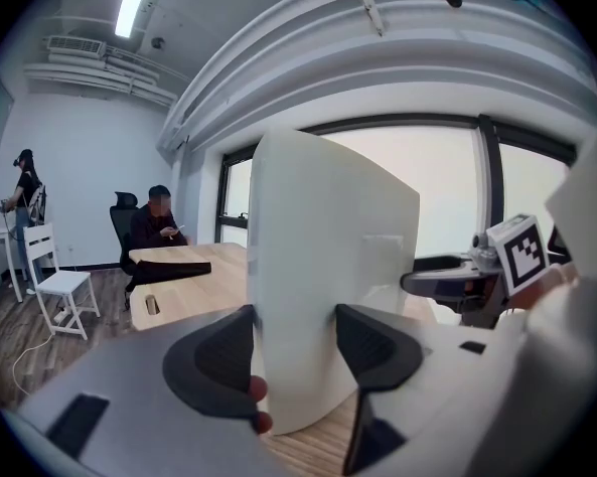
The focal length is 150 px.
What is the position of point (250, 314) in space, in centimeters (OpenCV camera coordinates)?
(-2.9, 4.7, 8.6)

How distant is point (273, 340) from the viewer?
8.3 cm

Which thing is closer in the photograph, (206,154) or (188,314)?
(188,314)

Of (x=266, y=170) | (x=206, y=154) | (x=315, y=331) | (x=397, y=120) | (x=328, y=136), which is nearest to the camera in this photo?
(x=266, y=170)

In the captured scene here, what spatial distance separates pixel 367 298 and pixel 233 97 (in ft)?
5.426

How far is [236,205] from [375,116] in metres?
1.710

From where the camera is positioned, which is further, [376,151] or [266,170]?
[376,151]

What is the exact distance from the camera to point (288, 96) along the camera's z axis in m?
0.881

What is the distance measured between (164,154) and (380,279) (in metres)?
3.230

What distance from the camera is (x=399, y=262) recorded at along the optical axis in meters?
0.135

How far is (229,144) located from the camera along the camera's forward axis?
148.2 cm

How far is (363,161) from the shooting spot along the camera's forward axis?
9.8cm

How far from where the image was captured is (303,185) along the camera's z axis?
0.082 metres

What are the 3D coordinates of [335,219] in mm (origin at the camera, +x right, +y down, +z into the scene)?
(23, -12, 94)

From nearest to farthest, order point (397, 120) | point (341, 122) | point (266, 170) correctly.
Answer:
point (266, 170) < point (397, 120) < point (341, 122)

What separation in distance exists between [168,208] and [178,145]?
57.58 inches

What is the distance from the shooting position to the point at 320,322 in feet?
0.318

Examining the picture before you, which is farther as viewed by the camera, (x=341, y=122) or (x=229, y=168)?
(x=229, y=168)

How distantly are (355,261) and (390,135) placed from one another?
1.210m

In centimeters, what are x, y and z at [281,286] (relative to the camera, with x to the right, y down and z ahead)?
(-1.0, 2.7, 8.4)

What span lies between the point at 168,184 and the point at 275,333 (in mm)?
3096

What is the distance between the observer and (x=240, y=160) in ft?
5.366

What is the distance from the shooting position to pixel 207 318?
6.3 centimetres
